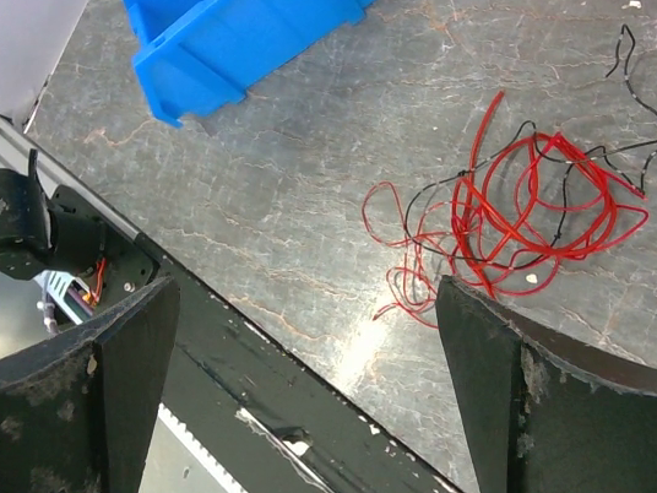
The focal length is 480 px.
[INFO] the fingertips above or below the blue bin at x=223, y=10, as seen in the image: below
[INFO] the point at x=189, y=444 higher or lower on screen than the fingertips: lower
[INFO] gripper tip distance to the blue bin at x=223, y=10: 30.0 cm
